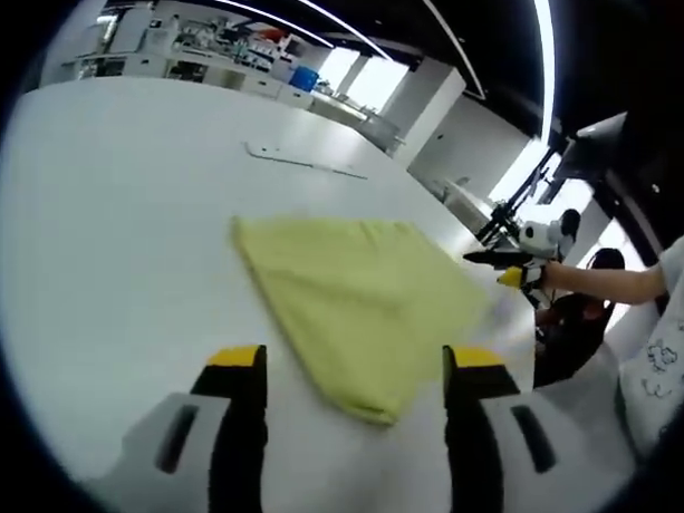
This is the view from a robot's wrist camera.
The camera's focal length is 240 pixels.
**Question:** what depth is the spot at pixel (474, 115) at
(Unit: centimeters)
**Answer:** 373.4 centimeters

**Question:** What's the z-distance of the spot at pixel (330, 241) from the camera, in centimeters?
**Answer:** 26.8 centimeters

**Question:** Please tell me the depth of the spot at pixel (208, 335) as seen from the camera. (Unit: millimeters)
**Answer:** 133 millimeters

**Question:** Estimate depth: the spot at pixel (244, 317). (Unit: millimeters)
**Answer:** 159 millimeters

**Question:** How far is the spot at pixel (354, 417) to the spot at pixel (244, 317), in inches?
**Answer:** 4.2 inches

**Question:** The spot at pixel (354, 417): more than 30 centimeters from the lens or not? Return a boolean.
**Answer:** false

